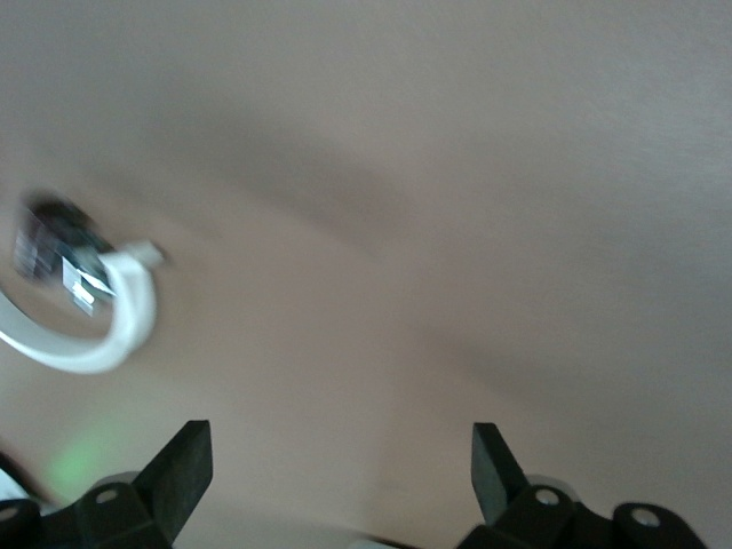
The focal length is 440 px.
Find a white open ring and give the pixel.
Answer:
(98, 339)

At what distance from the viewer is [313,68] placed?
0.780ft

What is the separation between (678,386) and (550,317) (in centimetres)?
9.6

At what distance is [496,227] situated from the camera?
0.26 metres

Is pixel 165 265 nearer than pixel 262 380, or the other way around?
pixel 165 265

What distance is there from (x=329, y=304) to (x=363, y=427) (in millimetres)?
114

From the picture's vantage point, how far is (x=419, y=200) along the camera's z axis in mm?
260

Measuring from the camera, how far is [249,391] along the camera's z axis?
360 millimetres

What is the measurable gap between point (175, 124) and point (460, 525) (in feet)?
1.28

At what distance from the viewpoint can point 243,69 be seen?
0.24m

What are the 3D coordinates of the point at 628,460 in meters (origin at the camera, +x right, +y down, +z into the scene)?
(0.188, 0.132, 0.319)

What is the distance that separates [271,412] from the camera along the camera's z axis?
36.7 centimetres

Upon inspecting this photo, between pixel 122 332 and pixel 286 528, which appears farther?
pixel 286 528

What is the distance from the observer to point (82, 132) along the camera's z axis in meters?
0.28

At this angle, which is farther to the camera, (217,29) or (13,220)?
(13,220)

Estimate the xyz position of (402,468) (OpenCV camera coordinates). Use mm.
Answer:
(27, 158, 369)

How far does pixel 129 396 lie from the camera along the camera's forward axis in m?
0.39

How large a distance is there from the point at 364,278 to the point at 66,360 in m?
0.27
